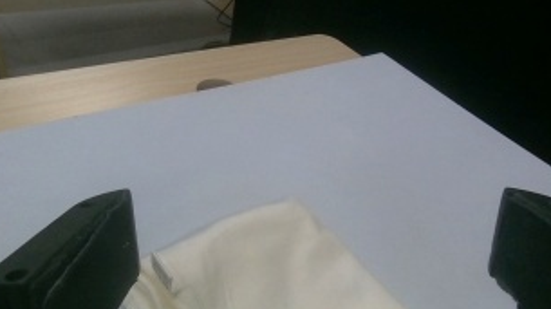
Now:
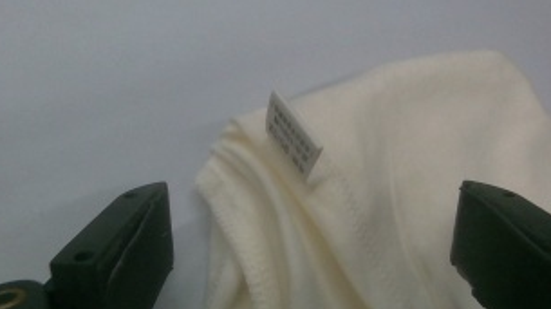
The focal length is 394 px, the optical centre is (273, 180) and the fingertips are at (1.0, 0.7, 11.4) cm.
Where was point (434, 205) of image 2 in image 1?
[249, 295]
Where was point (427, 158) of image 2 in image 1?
[247, 269]
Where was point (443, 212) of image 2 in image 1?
[254, 298]
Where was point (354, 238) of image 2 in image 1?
out of view
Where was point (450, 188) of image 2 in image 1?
[259, 285]
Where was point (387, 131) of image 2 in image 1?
[223, 257]
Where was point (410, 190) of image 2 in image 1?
[236, 289]
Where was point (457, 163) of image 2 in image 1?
[265, 271]
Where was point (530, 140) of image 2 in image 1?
[310, 250]
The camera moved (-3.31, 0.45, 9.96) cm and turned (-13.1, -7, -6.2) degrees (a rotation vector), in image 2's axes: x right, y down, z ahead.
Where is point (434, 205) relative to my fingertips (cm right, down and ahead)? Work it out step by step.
In image 1: (249, 295)
Lens distortion: small
Without the rotation = (249, 295) rotated by (13.1, 7, 6.2) degrees = (290, 201)
Parallax in x = 290 − 434 = -144 px
Pixels from centre = 290 − 273 = 17 px
Depth = (focal length × move right − pixels from centre × move ahead) ÷ parallax = (394 × (-3.31) − 17 × 9.96) ÷ (-144) = (-1304.14 − 169.32) ÷ (-144) = -1473.46 ÷ (-144) = 10.2 cm
Right of the camera = (x − centre x) × depth ÷ focal length = (434 − 273) × 10.2 ÷ 394 = 4.2 cm
Down from the camera = (y − centre y) × depth ÷ focal length = (205 − 180) × 10.2 ÷ 394 = 0.6 cm
Offset = (right, down, depth) − fingertips = (4.2, 0.6, 10.2) − (1.0, 0.7, 11.4) = (3.2, -0.1, -1.2) cm
Is that point where the fingertips would close? maybe
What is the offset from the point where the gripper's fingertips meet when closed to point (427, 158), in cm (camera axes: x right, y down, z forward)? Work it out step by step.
In image 1: (247, 269)
Lens distortion: small
Without the rotation = (247, 269) rotated by (13.1, 7, 6.2) degrees = (291, 177)
Parallax in x = 291 − 427 = -136 px
Pixels from centre = 291 − 273 = 18 px
Depth = (focal length × move right − pixels from centre × move ahead) ÷ parallax = (394 × (-3.31) − 18 × 9.96) ÷ (-136) = (-1304.14 − 179.28) ÷ (-136) = -1483.42 ÷ (-136) = 10.9 cm
Right of the camera = (x − centre x) × depth ÷ focal length = (427 − 273) × 10.9 ÷ 394 = 4.3 cm
Down from the camera = (y − centre y) × depth ÷ focal length = (158 − 180) × 10.9 ÷ 394 = -0.6 cm
Offset = (right, down, depth) − fingertips = (4.3, -0.6, 10.9) − (1.0, 0.7, 11.4) = (3.3, -1.3, -0.5) cm
Is that point where the fingertips would close? maybe
